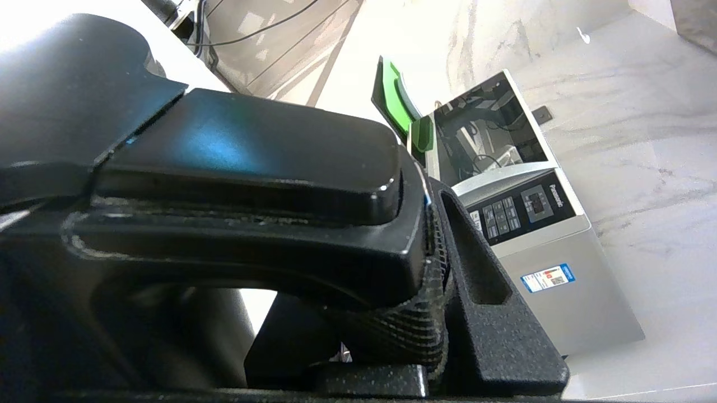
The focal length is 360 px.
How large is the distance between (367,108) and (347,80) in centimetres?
8.0

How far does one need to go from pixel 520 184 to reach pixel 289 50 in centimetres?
128.6

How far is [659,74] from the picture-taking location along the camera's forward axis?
1.034 metres

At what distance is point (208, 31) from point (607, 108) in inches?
59.89

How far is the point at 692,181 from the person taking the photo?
0.779 meters

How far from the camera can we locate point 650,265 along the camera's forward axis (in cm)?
72.3

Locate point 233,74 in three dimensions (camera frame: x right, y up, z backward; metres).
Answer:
(-0.582, 0.610, -1.640)

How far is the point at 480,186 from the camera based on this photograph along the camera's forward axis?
0.576 meters

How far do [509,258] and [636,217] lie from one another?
0.500m

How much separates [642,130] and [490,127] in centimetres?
53.9

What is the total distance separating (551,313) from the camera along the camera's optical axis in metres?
0.591

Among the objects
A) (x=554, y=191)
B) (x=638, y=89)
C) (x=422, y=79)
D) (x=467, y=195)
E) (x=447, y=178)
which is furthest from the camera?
(x=422, y=79)

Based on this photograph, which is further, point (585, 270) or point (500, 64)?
point (500, 64)

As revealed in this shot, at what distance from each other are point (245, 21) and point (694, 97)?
1555mm

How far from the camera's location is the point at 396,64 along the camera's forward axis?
1.212 metres

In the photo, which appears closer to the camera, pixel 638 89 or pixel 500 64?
pixel 638 89

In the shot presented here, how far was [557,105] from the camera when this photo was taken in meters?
1.222

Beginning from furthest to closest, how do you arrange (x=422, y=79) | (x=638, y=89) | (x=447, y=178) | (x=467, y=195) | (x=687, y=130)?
(x=422, y=79)
(x=638, y=89)
(x=687, y=130)
(x=447, y=178)
(x=467, y=195)

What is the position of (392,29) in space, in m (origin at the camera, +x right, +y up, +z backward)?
(0.124, 0.697, -1.405)

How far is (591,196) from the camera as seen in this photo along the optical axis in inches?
35.81

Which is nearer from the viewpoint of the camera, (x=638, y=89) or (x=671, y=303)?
(x=671, y=303)

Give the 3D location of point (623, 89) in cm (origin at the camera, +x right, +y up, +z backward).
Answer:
(79.0, 36.0, -108.2)

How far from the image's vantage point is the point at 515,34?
146.6 centimetres
